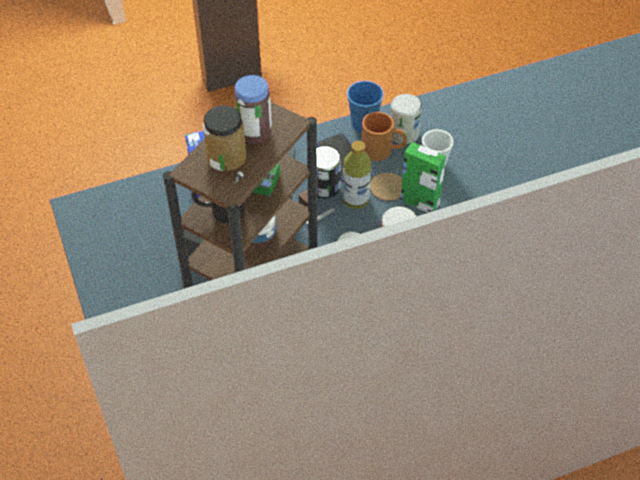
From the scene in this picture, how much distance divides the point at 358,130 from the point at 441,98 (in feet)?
0.822

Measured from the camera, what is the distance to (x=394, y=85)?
3.800m

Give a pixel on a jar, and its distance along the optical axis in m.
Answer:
(224, 138), 1.857 m

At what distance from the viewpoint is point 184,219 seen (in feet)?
6.682

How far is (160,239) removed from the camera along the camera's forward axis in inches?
93.52

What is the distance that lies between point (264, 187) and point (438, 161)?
0.453 m

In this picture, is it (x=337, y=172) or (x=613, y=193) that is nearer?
(x=613, y=193)

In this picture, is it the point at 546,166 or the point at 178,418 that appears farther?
the point at 546,166

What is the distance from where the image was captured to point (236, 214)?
6.155 feet

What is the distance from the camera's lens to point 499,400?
228.9 cm

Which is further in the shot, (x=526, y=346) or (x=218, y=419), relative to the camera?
(x=526, y=346)

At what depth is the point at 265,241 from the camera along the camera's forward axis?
7.145 ft

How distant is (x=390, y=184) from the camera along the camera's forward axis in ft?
8.112

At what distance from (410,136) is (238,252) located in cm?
74.0

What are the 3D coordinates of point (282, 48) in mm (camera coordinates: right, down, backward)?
(-144, -737, -3927)

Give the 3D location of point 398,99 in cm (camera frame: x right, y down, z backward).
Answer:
(19.2, -34.4, -250.1)

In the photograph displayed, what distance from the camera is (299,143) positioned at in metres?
2.562

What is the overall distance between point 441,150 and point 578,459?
96.0 cm
